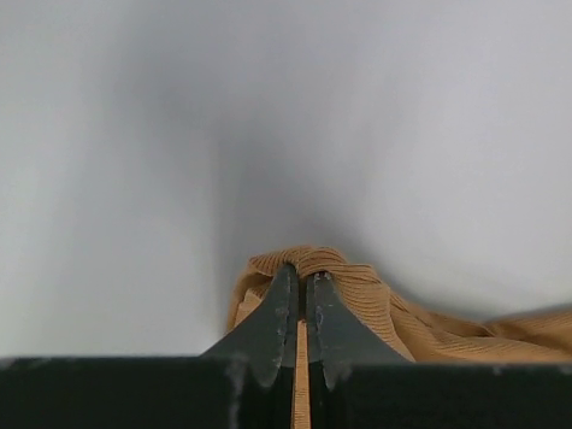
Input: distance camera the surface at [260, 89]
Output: About 19.9cm from the camera.
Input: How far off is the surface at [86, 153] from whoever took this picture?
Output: 19.5cm, roughly.
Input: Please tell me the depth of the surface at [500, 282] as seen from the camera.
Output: About 24.0cm from the camera.
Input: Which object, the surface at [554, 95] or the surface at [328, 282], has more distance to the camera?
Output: I think the surface at [554, 95].
